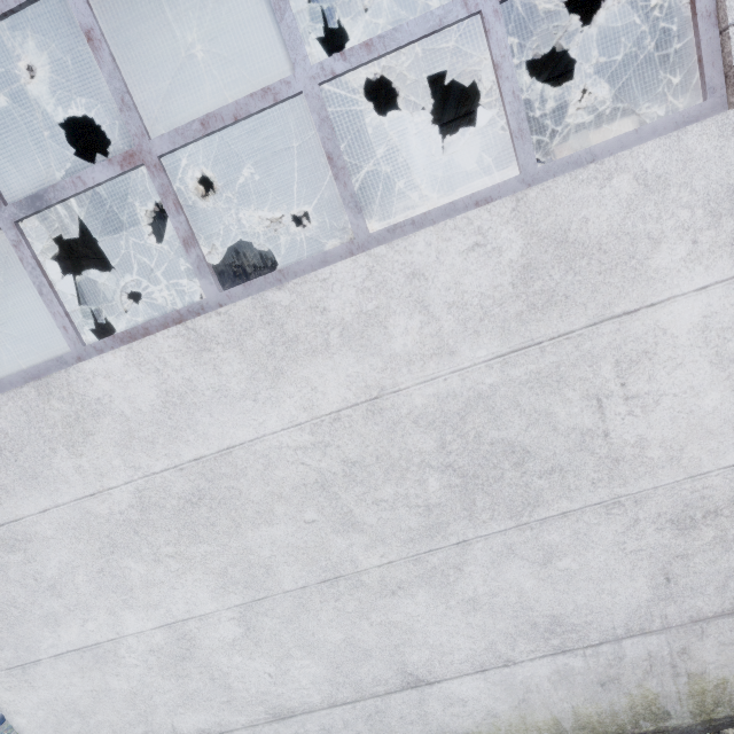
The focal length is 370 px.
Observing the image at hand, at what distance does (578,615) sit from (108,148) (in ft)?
31.0

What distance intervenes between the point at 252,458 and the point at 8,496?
2.02 metres

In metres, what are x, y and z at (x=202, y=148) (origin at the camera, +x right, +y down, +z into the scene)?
(-3.34, -4.43, 7.44)

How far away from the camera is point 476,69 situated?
969 centimetres

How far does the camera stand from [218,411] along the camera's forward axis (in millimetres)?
2666

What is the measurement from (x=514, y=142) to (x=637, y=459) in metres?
2.32

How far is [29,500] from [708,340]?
201 inches

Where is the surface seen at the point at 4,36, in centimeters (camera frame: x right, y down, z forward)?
(-337, -307, 341)

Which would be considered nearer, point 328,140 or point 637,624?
point 328,140

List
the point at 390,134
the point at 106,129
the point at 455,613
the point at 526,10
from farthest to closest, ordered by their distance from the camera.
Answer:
the point at 390,134, the point at 526,10, the point at 106,129, the point at 455,613

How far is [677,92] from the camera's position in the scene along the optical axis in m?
12.4

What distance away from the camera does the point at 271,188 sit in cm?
1225

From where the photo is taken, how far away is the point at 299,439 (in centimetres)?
270

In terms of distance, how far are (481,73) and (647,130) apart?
10287mm

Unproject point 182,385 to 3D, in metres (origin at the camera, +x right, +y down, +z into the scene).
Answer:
(-1.32, 0.14, 2.63)

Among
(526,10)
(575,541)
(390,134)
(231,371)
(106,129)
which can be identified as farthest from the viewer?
(390,134)

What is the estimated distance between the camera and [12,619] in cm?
322

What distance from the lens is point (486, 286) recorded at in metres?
2.38

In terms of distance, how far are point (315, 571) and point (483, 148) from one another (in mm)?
17798

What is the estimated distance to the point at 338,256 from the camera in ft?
7.97

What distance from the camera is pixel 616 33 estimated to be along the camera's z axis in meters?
10.5

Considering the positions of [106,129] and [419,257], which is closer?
[419,257]

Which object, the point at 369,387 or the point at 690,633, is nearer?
the point at 369,387
